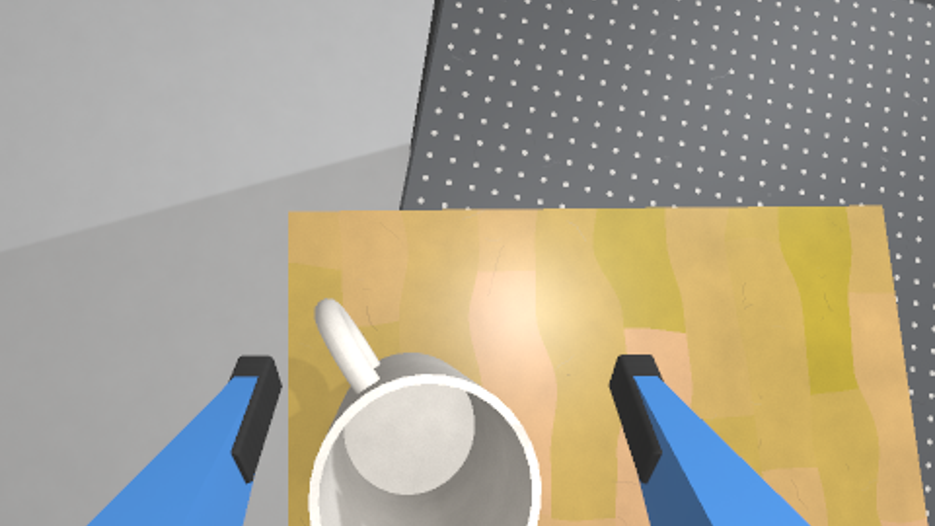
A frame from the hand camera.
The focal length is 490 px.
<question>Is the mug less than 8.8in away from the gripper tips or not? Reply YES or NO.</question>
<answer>YES</answer>
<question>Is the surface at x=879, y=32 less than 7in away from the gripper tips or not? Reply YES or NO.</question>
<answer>NO</answer>
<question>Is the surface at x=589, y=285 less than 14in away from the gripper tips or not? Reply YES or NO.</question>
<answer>YES</answer>
